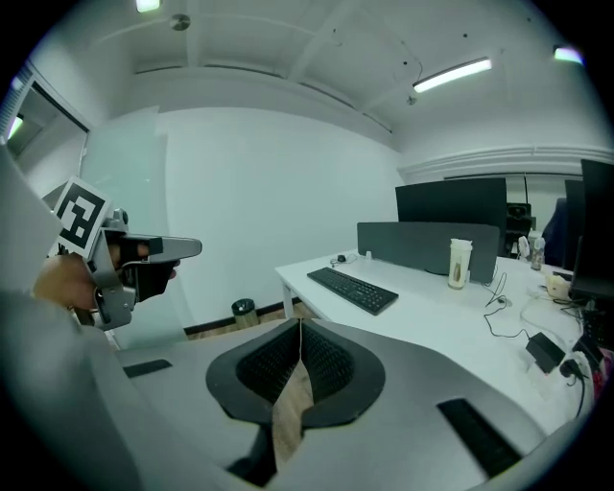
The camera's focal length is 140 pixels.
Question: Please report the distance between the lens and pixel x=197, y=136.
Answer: 109.5 centimetres

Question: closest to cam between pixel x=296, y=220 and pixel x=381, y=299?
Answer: pixel x=381, y=299

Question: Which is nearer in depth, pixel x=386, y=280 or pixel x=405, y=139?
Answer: pixel x=386, y=280

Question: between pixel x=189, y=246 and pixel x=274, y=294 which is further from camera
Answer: pixel x=274, y=294

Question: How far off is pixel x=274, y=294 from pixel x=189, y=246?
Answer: 158.5 centimetres

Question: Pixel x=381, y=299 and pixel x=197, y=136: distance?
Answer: 204.1 centimetres

